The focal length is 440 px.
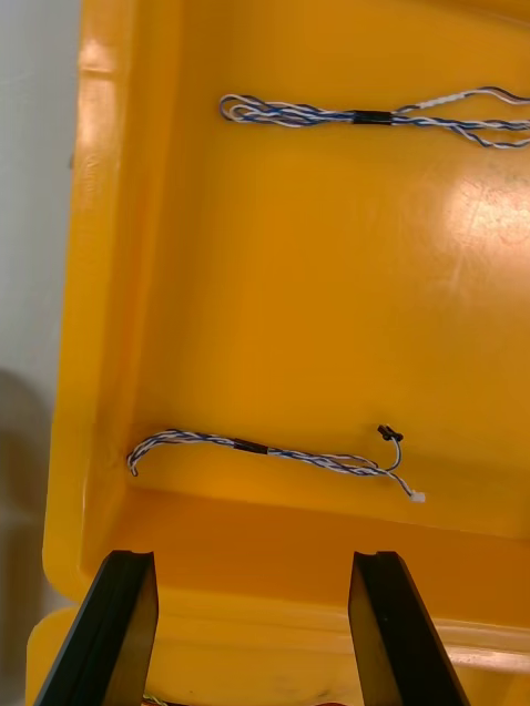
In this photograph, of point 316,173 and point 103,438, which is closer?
point 103,438

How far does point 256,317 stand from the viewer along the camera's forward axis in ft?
0.74

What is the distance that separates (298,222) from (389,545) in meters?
0.19

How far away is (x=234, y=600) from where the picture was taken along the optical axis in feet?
0.66

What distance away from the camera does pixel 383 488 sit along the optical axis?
10.35 inches

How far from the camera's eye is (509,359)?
243 mm

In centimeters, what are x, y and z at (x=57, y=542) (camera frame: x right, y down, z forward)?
(-8.9, 8.1, 18.3)

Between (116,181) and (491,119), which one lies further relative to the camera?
(491,119)

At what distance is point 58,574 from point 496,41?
1.007ft

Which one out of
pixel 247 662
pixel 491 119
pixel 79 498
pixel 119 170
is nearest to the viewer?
pixel 119 170

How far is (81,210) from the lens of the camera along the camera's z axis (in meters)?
0.15

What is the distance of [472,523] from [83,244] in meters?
0.27

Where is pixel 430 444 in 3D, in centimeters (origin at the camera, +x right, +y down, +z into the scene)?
(9.6, 5.4, 25.6)

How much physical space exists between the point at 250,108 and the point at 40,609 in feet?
1.05

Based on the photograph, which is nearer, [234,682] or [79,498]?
[79,498]

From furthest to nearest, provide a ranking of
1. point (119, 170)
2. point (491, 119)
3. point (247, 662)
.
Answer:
1. point (247, 662)
2. point (491, 119)
3. point (119, 170)

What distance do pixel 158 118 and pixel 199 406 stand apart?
0.14 m

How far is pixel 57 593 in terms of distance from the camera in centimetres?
27.5

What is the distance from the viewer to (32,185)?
0.20 metres

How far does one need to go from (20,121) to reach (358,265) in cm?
17.3

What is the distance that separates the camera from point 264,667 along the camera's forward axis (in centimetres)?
29.9

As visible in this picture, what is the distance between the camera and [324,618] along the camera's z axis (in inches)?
8.17

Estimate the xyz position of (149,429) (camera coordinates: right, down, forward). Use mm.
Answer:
(-64, 42, 241)
